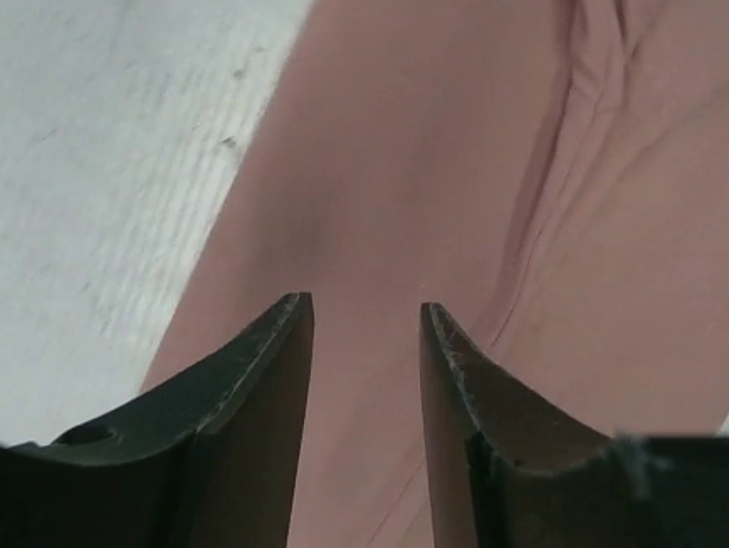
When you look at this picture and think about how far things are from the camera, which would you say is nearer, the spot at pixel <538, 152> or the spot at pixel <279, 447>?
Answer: When the spot at pixel <538, 152> and the spot at pixel <279, 447> are compared by distance to the camera, the closer is the spot at pixel <279, 447>.
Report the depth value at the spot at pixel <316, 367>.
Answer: The z-distance from the camera to the spot at pixel <316, 367> is 25.1 cm.
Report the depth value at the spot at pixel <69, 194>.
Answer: Relative to the camera, the spot at pixel <69, 194> sits at a depth of 23.0 cm.
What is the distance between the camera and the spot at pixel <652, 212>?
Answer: The distance from the camera to the spot at pixel <652, 212> is 24.7 cm.
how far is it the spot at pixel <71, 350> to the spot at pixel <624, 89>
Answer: A straight line from the spot at pixel <71, 350> to the spot at pixel <624, 89> would be 22.2 cm long.
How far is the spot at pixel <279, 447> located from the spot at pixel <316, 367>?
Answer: A straight line from the spot at pixel <279, 447> to the spot at pixel <316, 367> would be 14.2 cm long.
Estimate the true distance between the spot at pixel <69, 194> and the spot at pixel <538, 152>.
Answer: Measured point to point, the spot at pixel <69, 194> and the spot at pixel <538, 152> are 16.7 cm apart.
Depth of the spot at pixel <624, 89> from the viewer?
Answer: In this image, the depth of the spot at pixel <624, 89> is roughly 23.6 cm.
